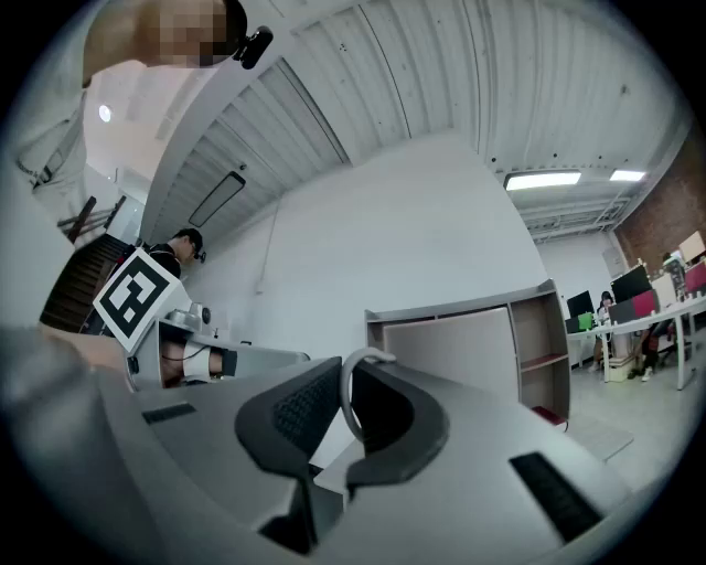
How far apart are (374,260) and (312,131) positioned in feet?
4.466

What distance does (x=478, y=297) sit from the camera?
0.683 metres

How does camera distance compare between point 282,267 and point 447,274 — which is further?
point 282,267

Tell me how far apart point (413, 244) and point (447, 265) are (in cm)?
22.7

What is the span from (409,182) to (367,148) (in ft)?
2.328

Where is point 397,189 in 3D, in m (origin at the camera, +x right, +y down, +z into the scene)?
(0.330, -0.653, 1.102)

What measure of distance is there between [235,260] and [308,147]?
151.4cm

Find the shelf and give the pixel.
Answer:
(541,330)

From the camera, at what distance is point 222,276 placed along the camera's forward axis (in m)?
1.817

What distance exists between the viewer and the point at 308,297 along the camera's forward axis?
1.102m

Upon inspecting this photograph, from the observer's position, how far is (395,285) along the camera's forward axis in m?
0.881

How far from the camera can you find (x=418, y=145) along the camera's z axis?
1187 millimetres

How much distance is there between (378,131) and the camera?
123.6cm

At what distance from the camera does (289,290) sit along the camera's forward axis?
3.935 ft

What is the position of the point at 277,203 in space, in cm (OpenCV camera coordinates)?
(-88.6, -89.8, 178.3)

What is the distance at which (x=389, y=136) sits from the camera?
1271 mm

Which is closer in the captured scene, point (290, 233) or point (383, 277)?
point (383, 277)

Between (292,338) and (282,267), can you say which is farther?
(282,267)

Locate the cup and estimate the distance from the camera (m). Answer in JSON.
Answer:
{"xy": [366, 354], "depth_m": 0.100}
